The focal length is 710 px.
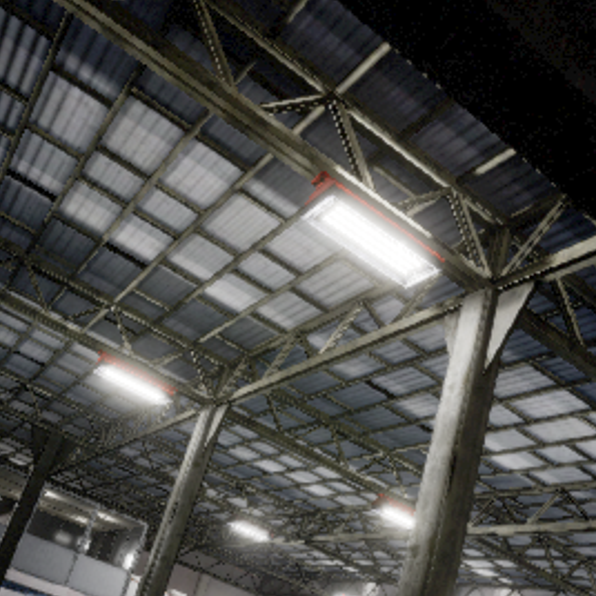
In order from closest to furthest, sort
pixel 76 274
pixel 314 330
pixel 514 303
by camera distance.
1. pixel 514 303
2. pixel 314 330
3. pixel 76 274

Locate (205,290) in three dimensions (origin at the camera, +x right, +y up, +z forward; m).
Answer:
(-1.74, 0.07, 13.26)

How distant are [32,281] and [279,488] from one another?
39.5 ft

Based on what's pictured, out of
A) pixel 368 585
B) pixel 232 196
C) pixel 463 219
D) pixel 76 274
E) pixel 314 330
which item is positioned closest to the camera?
pixel 463 219

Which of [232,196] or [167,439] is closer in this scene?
[232,196]

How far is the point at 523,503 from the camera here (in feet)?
58.9

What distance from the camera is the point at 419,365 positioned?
44.0ft

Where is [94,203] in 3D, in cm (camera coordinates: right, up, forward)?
(-337, 147, 1188)

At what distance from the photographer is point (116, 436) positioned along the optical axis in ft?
75.6

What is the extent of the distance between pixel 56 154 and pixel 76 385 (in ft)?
33.5

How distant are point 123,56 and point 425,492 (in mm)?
6295

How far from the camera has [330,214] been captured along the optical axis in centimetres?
805

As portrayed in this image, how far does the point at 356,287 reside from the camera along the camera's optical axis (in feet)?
39.0

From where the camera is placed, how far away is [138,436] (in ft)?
60.0

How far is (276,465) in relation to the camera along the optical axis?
20912mm

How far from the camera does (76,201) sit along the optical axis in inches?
471

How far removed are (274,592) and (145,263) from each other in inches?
1152

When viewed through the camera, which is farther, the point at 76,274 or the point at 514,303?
the point at 76,274

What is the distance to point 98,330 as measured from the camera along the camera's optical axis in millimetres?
16080

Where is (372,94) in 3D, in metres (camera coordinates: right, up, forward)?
(0.80, 2.20, 8.60)

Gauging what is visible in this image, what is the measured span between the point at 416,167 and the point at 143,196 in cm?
436

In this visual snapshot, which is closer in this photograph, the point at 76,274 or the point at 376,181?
the point at 376,181

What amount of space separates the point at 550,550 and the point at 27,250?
655 inches
